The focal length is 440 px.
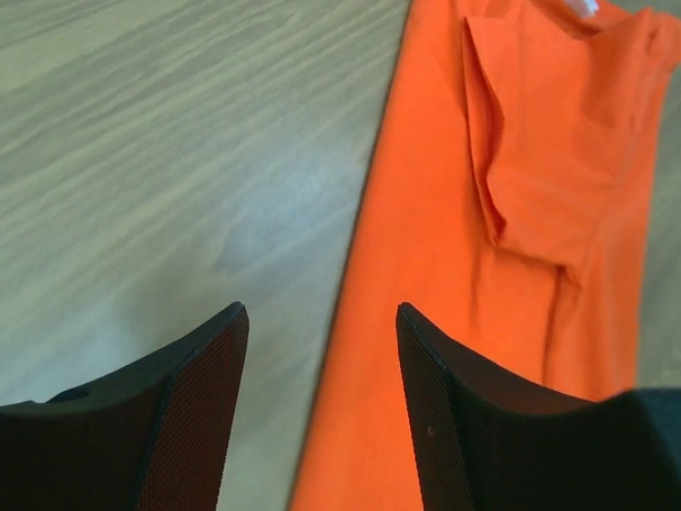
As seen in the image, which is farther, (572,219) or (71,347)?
(572,219)

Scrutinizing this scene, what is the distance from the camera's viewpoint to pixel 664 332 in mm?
354

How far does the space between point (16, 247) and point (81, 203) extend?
0.03 metres

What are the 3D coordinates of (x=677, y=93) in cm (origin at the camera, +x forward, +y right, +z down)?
(38.4, 29.5, -14.2)

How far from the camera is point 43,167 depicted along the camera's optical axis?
20.8 centimetres

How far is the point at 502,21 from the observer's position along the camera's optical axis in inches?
12.02

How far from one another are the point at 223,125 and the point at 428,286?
15.1 centimetres

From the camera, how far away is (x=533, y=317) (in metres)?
0.30

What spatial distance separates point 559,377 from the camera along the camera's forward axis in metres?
0.31

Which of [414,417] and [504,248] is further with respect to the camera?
[504,248]

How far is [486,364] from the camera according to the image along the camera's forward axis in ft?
0.30

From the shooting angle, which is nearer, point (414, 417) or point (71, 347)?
point (414, 417)

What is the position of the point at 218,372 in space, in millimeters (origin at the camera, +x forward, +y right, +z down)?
(112, -31, 30)

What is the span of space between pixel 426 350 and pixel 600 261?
0.956ft

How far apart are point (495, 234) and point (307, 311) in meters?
0.13

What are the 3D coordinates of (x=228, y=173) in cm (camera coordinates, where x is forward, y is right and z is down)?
(23.8, -6.1, -4.5)

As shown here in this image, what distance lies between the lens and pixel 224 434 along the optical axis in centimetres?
11.8

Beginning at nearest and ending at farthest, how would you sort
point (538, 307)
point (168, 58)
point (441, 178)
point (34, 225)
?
point (34, 225) < point (168, 58) < point (441, 178) < point (538, 307)

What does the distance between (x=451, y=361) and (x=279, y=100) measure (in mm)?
203

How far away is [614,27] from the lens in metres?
0.33

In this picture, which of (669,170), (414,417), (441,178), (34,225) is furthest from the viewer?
(669,170)

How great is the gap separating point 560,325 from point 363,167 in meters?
0.18

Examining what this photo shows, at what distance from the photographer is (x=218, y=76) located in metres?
0.24
